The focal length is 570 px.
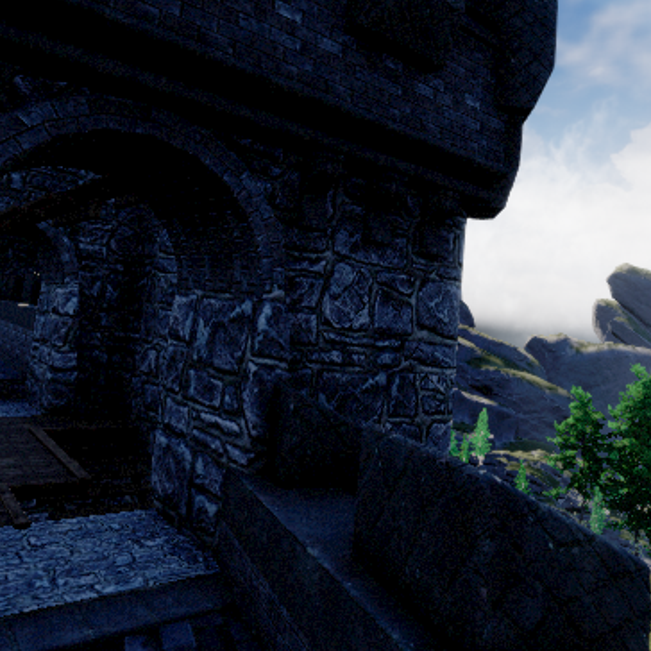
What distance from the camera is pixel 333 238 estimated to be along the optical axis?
21.8 feet

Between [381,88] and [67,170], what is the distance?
859cm

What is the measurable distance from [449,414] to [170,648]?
4.70 m

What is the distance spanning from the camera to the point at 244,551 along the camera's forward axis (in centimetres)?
549

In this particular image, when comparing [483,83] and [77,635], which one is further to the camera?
[483,83]

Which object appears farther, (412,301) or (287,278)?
(412,301)

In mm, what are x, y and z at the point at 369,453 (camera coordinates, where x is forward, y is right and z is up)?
(4087, 298, -847)

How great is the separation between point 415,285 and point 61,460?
599cm

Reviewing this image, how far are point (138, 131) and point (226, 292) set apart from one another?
215cm

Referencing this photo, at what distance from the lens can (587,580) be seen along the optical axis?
3.28m

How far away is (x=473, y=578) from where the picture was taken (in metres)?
3.04

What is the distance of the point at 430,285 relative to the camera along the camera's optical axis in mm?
7726

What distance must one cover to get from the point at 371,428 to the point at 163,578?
9.82ft

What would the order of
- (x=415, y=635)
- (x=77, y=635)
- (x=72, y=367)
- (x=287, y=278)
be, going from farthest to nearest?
1. (x=72, y=367)
2. (x=287, y=278)
3. (x=77, y=635)
4. (x=415, y=635)

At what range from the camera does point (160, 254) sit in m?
12.3

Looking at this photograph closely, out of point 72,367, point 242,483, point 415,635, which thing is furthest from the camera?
point 72,367

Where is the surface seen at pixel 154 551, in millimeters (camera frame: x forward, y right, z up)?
(6345, -1806, -2330)

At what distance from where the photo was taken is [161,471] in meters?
7.46

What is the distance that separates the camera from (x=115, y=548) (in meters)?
6.33

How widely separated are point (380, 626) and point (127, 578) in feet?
10.6

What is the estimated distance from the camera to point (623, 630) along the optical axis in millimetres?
3401

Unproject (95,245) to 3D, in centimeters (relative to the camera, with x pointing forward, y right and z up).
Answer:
(1262, -517, 185)

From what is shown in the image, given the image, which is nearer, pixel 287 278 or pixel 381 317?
pixel 287 278
